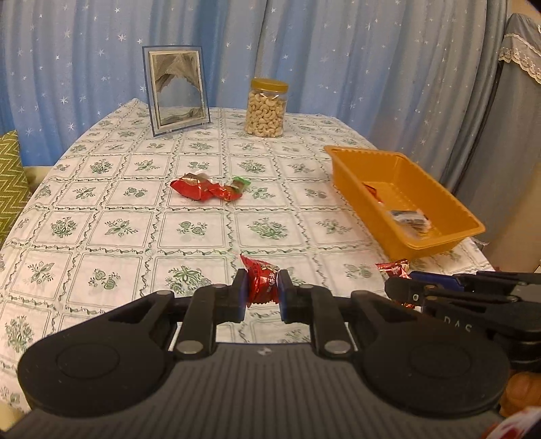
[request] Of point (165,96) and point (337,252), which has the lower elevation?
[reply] It's point (337,252).
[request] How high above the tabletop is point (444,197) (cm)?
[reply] It's 6.0cm up.
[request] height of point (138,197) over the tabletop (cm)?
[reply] It's 0.0cm up.
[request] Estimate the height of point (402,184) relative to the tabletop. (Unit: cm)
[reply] It's 1.6cm up.
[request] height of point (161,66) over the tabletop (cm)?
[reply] Its height is 16.4cm.
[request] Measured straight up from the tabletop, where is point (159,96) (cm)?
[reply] Its height is 9.7cm.
